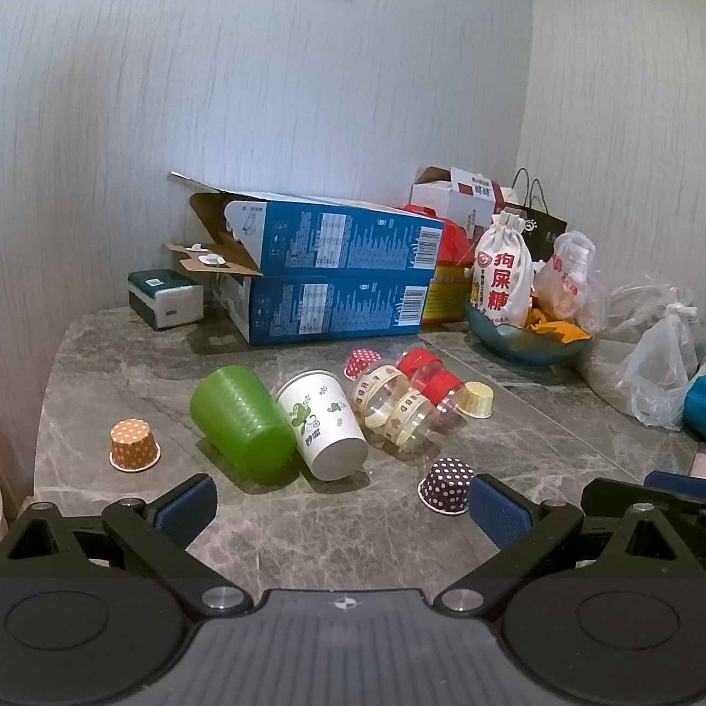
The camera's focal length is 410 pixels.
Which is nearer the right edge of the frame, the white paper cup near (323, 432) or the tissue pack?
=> the white paper cup
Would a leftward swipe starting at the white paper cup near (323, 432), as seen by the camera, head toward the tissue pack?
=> yes
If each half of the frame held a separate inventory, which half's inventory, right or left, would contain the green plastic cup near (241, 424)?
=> left
